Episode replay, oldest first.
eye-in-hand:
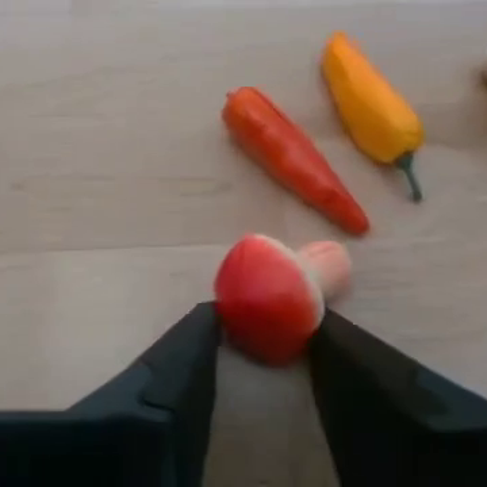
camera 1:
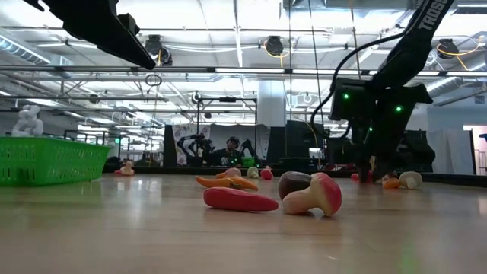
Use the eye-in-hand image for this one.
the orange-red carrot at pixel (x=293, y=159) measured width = 1.5 cm
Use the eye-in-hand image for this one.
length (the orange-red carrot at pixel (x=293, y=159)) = 5.5 cm
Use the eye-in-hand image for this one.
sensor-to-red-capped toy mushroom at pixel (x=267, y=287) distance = 9.4 cm
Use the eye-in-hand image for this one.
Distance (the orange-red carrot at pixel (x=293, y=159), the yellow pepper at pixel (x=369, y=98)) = 3.1 cm
